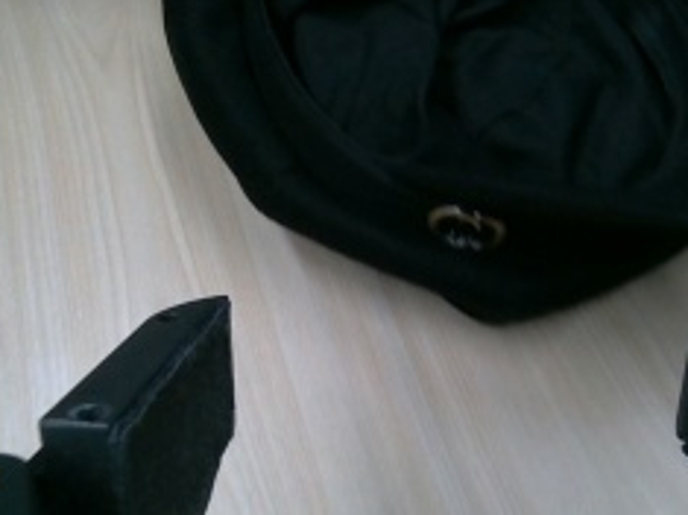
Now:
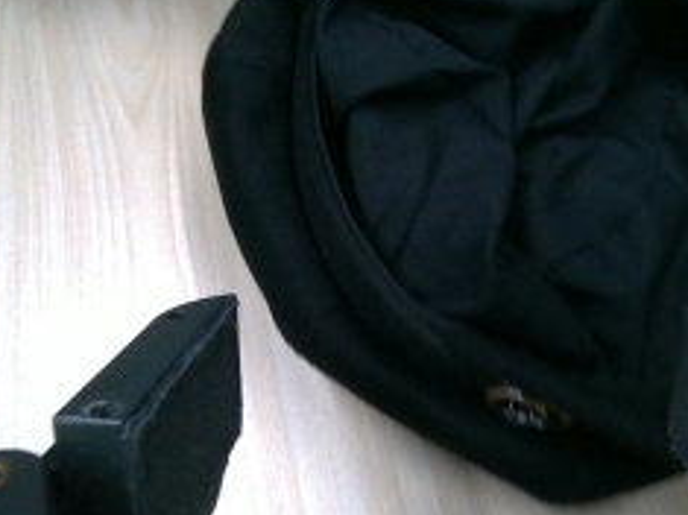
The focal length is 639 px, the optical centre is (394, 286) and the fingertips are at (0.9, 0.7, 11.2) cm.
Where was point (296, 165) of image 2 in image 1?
[251, 57]
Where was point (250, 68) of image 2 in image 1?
out of view
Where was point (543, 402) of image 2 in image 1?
[479, 216]
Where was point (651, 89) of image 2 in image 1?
out of view
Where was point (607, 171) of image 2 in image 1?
[523, 53]
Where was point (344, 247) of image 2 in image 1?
[296, 110]
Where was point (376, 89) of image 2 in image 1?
out of view
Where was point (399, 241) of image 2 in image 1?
[346, 113]
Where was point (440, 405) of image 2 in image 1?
[391, 235]
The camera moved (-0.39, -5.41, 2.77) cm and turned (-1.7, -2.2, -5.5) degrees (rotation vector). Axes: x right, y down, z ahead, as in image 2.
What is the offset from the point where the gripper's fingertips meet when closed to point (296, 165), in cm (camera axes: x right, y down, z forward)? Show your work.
Match in image 1: (251, 57)
Lens distortion: small
Without the rotation = (251, 57) rotated by (1.7, 2.2, 5.5) degrees = (299, 26)
Parallax in y = 26 - 165 = -139 px
Pixels from centre = 26 - 286 = -260 px
Depth = (focal length * move down - pixels from centre * move ahead) / parallax = (639 * (-5.41) - (-260) * 2.77) / (-139) = (-3456.99 - (-720.2)) / (-139) = -2736.79 / (-139) = 19.7 cm
Right of the camera = (x - centre x) * depth / focal length = (296 - 394) * 19.7 / 639 = -3.0 cm
Down from the camera = (y - centre y) * depth / focal length = (165 - 286) * 19.7 / 639 = -3.7 cm
Offset = (right, down, depth) - fingertips = (-3.0, -3.7, 19.7) - (0.9, 0.7, 11.2) = (-3.9, -4.4, 8.5) cm
If I closed now, would that point be between the fingertips? no
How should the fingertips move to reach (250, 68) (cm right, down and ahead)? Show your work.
Match in image 1: out of view, so can't triangulate
Depth by eye ≈ 20.4 cm
Right of the camera = (x - centre x) * depth / focal length = (250 - 394) * 20.4 / 639 = -4.6 cm
Down from the camera = (y - centre y) * depth / focal length = (68 - 286) * 20.4 / 639 = -7.0 cm
Offset = (right, down, depth) - fingertips = (-4.6, -7.0, 20.4) - (0.9, 0.7, 11.2) = (-5.5, -7.7, 9.2) cm
If I closed now, would that point be between the fingertips? no
